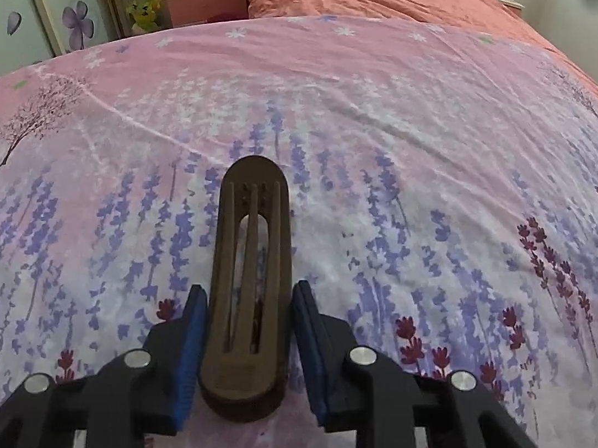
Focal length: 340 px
[INFO] width across the brown clip at 251,290: 0.029 m
[INFO] farther from lens, the brown clip at 251,290 or the bed at 419,102: The bed
